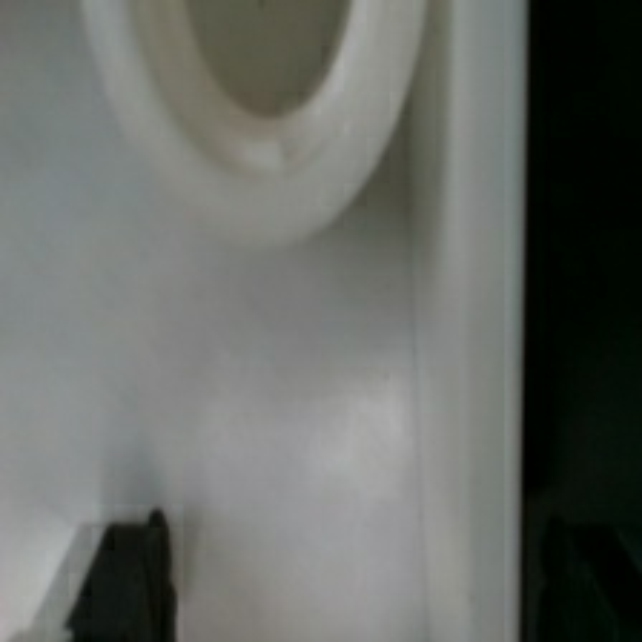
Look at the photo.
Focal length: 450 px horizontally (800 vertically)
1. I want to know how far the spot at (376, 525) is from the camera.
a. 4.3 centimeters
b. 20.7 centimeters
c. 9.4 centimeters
c.
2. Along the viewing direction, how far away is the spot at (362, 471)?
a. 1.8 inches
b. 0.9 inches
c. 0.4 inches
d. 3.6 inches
d.
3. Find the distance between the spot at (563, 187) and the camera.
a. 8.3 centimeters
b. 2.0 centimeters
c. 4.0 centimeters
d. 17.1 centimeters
a.
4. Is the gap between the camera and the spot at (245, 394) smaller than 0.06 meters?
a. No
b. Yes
a.
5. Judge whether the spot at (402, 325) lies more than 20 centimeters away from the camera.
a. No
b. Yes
a.
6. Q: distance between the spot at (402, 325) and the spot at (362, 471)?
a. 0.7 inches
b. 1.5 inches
a.
